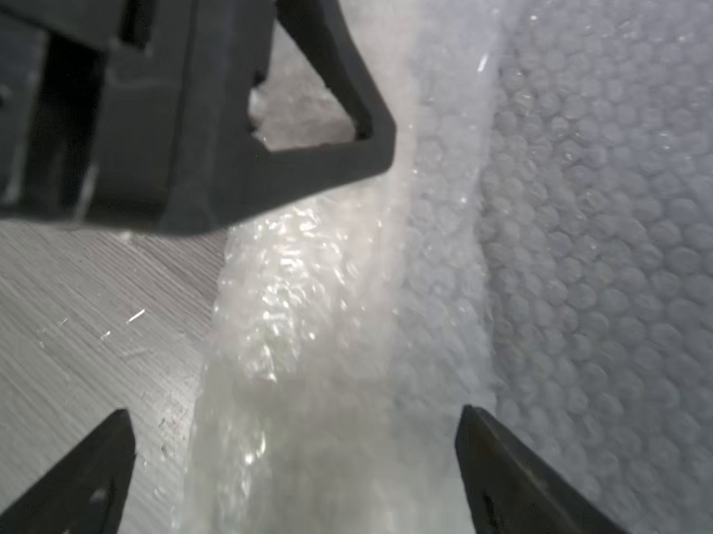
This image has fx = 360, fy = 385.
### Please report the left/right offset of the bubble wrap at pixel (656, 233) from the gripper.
Estimate: 0.133 m right.

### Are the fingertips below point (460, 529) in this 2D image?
No.

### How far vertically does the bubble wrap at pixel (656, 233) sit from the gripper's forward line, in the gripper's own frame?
Should be 0.021 m up.

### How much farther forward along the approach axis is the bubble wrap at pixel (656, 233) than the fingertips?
Roughly 0.060 m ahead of the tips.

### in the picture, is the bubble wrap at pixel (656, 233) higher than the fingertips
Yes.

